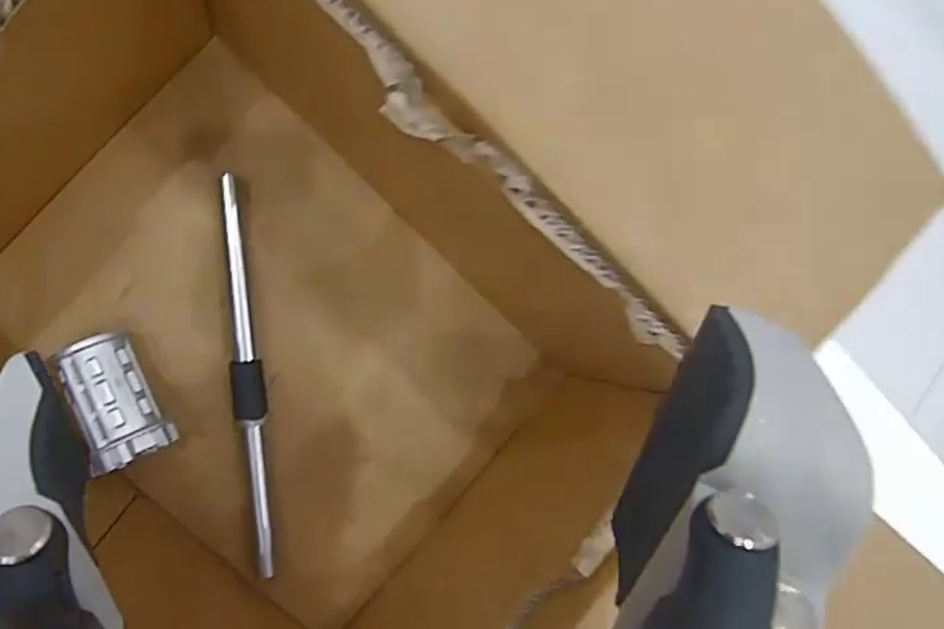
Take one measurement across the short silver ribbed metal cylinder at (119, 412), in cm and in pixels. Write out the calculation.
Real size ≈ 6.3 cm
Endpoints: (92, 337), (136, 458)
Size in pixels = √((136 - 92)² + (458 - 337)²) = 129 px
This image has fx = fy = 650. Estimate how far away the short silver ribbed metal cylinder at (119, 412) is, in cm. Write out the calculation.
Distance = focal length × real size / size in pixels = 650 × 6.3 / 129 = 31.7 cm
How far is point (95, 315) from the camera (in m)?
0.35
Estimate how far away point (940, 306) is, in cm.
120.2
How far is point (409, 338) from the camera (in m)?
0.39
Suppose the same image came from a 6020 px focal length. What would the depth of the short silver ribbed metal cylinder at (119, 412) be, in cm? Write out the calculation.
Distance = focal length × real size / size in pixels = 6020 × 6.3 / 129 = 294.0 cm
